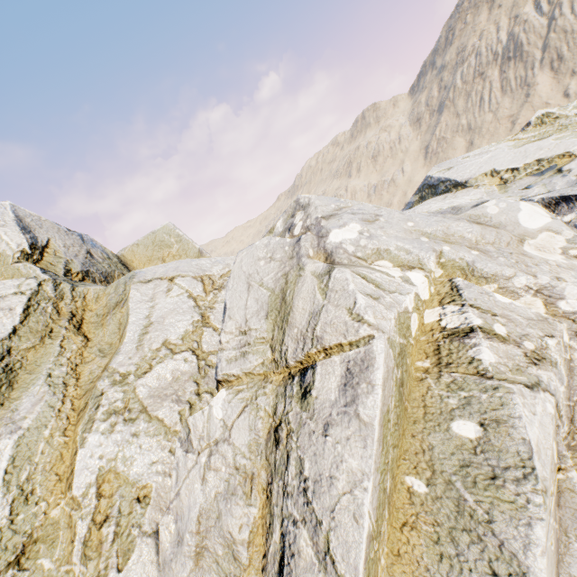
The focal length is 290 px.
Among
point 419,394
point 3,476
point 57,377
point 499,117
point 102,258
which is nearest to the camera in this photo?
point 419,394

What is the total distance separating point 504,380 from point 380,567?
255 cm

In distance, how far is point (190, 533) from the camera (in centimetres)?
463

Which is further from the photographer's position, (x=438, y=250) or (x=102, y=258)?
(x=102, y=258)

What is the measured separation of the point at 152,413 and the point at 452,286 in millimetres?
6590

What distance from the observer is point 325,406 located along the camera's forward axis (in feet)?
13.0

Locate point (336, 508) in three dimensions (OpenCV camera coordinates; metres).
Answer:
(0.55, 2.51, 3.30)

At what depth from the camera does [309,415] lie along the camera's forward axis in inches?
162

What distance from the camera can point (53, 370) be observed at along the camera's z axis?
22.6 feet

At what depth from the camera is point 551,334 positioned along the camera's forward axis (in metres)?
3.80

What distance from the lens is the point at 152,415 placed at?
6453 mm

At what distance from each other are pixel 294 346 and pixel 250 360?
3.89 ft

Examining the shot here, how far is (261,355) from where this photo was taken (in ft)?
18.2

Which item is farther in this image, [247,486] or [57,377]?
[57,377]

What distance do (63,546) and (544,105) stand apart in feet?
198

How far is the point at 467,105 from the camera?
176ft

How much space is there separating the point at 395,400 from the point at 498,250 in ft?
10.7

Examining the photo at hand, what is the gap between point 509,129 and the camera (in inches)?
1693

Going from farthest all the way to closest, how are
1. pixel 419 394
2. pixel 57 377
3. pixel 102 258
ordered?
pixel 102 258 > pixel 57 377 > pixel 419 394

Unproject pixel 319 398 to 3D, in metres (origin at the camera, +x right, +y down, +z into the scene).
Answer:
(0.44, 1.55, 4.08)

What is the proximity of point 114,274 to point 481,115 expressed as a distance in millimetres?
63036

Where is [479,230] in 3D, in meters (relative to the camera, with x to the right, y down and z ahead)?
(3.44, -1.05, 5.20)
